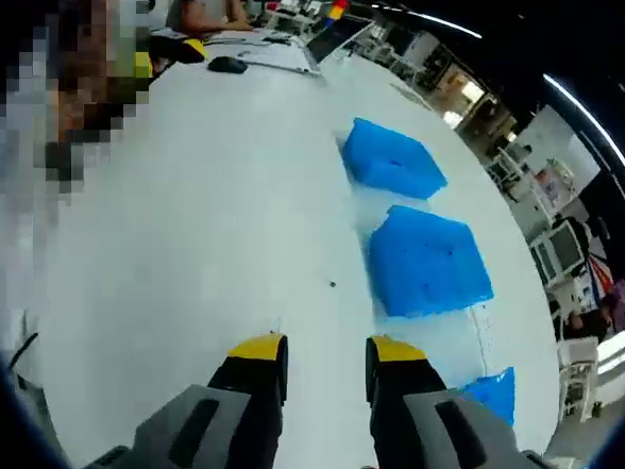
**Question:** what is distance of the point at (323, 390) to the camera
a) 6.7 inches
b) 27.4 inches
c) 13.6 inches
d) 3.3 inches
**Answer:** a

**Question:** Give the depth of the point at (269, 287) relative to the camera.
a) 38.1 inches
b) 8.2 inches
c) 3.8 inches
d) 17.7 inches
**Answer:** b

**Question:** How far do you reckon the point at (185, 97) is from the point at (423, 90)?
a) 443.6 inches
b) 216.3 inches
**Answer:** b

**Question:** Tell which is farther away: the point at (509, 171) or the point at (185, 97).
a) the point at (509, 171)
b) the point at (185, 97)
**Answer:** a

